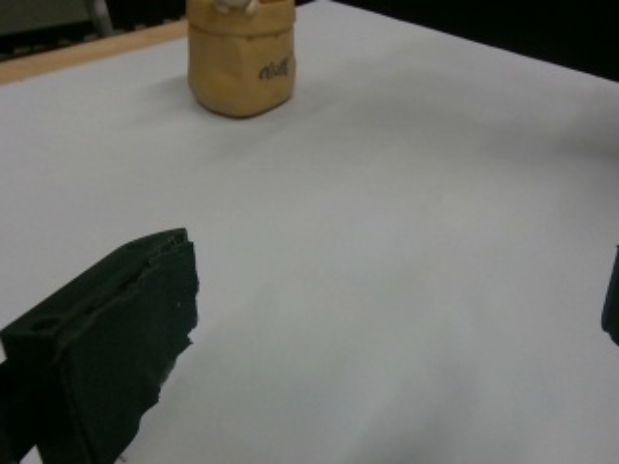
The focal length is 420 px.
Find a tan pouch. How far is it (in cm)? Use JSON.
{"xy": [240, 43], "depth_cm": 28.1}
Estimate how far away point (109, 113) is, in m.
0.304
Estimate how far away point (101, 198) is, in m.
0.234
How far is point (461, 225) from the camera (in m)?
0.250
